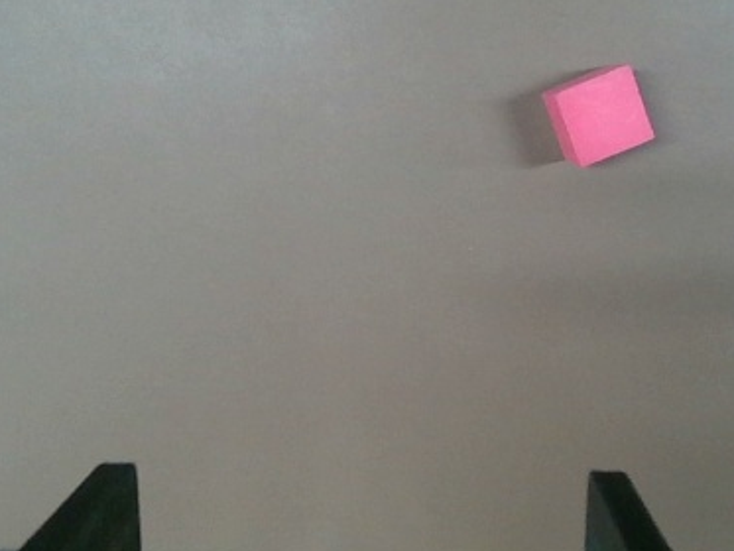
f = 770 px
Query: What's the z-distance of the spot at (140, 325) from the camera? Round it. Reply in plain English.
Result: From the look of it, the spot at (140, 325) is 68 centimeters from the camera.
Query: What's the z-distance of the spot at (469, 520) from the camera? Round it. Reply in plain English.
Result: From the look of it, the spot at (469, 520) is 70 centimeters from the camera.
Query: What's the z-distance of the spot at (518, 392) from the camera? Round it. Reply in plain English.
Result: From the look of it, the spot at (518, 392) is 67 centimeters from the camera.
Query: What's the z-distance of the spot at (605, 406) from the camera? Round it. Reply in plain English.
Result: From the look of it, the spot at (605, 406) is 67 centimeters from the camera.
Query: What's the z-distance of the spot at (479, 187) from the camera? Round it. Reply in plain English.
Result: From the look of it, the spot at (479, 187) is 63 centimeters from the camera.
